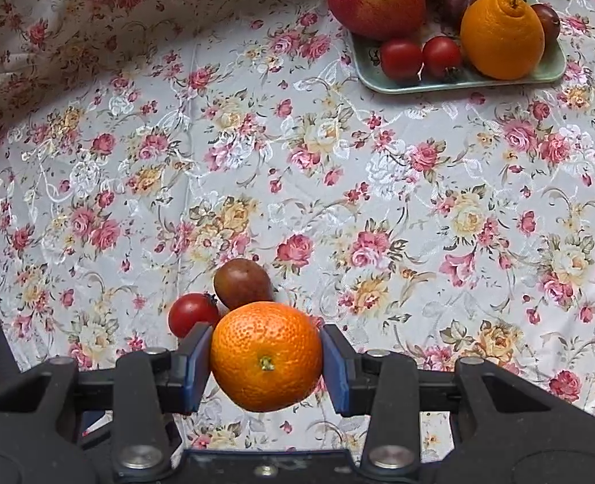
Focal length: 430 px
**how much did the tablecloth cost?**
can't tell from the photo

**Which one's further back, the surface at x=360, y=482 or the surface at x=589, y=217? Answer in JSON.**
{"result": "surface at x=589, y=217"}

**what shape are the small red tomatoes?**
round, like little balls

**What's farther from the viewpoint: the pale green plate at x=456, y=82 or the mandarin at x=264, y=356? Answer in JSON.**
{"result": "pale green plate"}

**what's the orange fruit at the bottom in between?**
it's between the two jaws of the gripper.

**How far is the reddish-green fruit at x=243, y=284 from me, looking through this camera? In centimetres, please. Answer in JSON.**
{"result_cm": 27.2}

